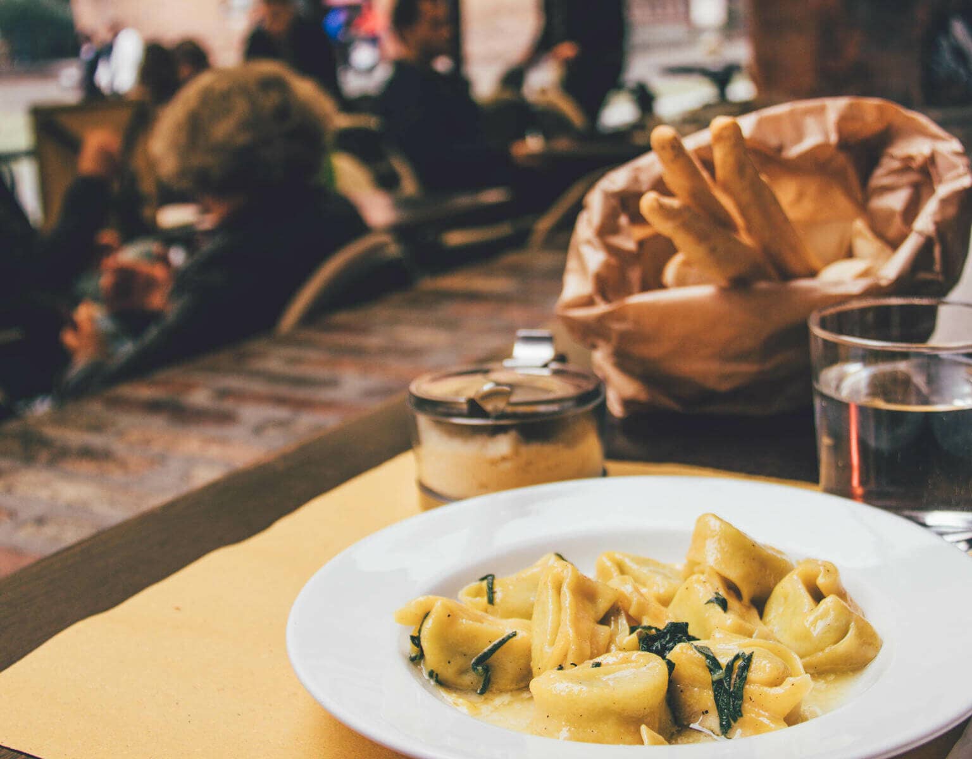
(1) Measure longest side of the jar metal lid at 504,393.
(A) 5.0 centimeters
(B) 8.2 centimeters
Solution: B
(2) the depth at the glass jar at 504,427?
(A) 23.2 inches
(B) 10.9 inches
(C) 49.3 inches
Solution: A
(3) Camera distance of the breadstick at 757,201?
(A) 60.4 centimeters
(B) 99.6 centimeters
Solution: A
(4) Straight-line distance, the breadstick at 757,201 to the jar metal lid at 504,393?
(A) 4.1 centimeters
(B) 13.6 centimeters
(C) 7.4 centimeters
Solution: B
